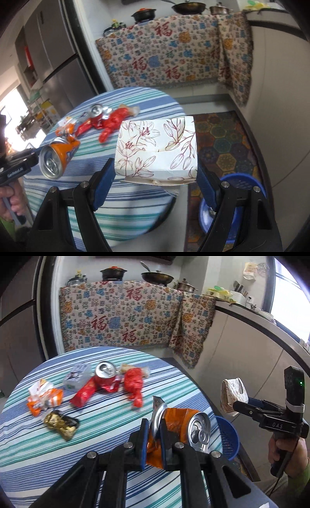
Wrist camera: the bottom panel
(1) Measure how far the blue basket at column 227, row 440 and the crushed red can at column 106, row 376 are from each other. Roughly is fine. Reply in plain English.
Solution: Measured point to point, the blue basket at column 227, row 440 and the crushed red can at column 106, row 376 are 26in apart.
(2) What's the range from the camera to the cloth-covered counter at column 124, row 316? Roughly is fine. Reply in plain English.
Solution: In this image, the depth of the cloth-covered counter at column 124, row 316 is roughly 29in.
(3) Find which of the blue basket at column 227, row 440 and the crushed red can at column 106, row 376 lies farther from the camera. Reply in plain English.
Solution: Ranking the blue basket at column 227, row 440 and the crushed red can at column 106, row 376 by depth, the farther comes out as the blue basket.
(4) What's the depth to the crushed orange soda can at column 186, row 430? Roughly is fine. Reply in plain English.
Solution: Measured from the camera, the crushed orange soda can at column 186, row 430 is 4in away.
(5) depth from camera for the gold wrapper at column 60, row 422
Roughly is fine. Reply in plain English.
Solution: Measured from the camera, the gold wrapper at column 60, row 422 is 7in away.
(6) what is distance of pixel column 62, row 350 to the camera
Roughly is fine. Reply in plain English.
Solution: From where the picture was taken, pixel column 62, row 350 is about 26in away.
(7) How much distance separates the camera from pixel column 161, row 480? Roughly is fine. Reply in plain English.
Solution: The range from the camera to pixel column 161, row 480 is 6in.
